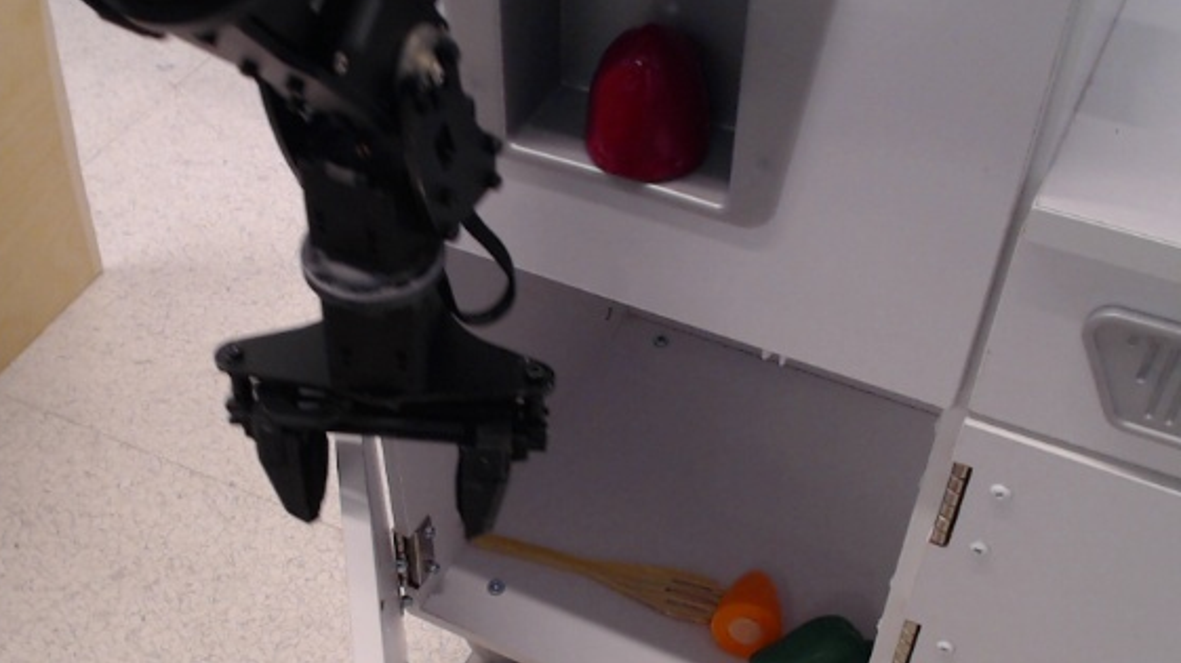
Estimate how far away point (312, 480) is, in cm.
41.9
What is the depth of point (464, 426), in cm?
39.5
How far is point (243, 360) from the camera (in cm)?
38.6
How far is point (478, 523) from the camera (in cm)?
41.7
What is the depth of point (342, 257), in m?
0.343
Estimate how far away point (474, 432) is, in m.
0.392
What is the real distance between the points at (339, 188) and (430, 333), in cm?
6.5
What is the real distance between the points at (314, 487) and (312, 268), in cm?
10.0
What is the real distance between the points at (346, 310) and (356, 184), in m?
0.045
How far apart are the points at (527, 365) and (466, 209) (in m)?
0.062
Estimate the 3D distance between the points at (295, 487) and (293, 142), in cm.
12.4
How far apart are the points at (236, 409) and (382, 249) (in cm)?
9.5
